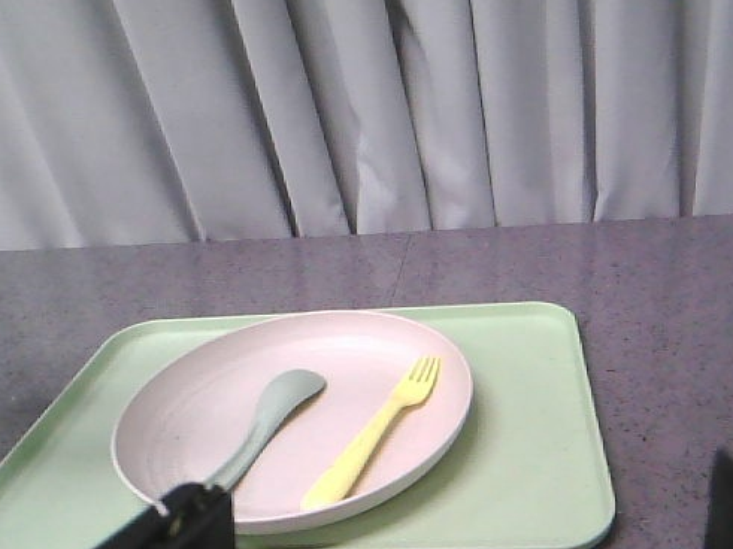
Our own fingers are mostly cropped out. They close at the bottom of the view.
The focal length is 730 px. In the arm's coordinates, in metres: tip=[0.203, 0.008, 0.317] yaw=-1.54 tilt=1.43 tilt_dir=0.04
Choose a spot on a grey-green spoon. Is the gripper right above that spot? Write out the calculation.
Grey-green spoon: pixel (290, 390)
Spot straight below the gripper: below the image
Error right in the image ≈ -0.136 m
Error up in the image ≈ 0.337 m
Image right, in the arm's axes = (cos(yaw), sin(yaw)) = (cos(-1.54), sin(-1.54)) = (0.031, -1.000)
Image up, in the arm's axes = (-sin(yaw), cos(yaw)) = (1.000, 0.031)
Move = error right * image right + error up * image up = -0.136 * (0.031, -1.000) + 0.337 * (1.000, 0.031) = (0.333, 0.146) m
Goal = tip + move = (0.203, 0.008) + (0.333, 0.146) = (0.536, 0.154) m
Distance to move = sqrt(0.333^2 + 0.146^2) = 0.364 m
Lined up (within 0.02 m)? 0.364 >= 0.02, so no
